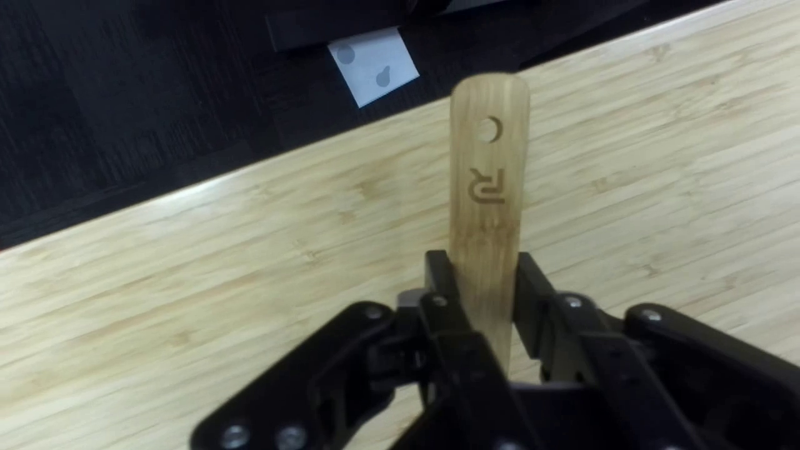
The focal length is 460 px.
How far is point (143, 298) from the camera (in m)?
0.19
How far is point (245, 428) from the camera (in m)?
0.08
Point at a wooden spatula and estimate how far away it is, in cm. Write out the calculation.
Position in the image: (490, 102)
Endpoints: (450, 221), (519, 222)
Span in pixels = sqrt((519 - 450)^2 + (222 - 221)^2) = 69 px
Actual span ≈ 2.2 cm
Distance from the camera = focal length * actual span / span in pixels = 460 * 2.2 / 69 = 14.7 cm
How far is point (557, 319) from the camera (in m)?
0.12
